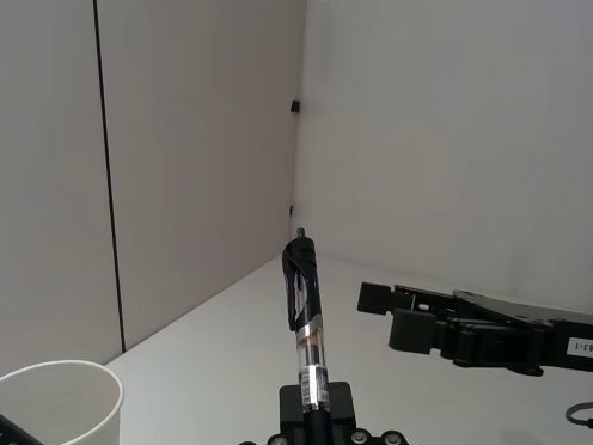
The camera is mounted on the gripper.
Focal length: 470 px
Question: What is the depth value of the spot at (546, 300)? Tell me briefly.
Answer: 0.73 m, roughly.

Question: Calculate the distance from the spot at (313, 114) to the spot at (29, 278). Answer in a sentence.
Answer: It's about 0.52 m.

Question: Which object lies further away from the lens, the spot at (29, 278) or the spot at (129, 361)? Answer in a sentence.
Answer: I'd go with the spot at (129, 361).

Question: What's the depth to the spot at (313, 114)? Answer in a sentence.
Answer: It's 0.79 m away.

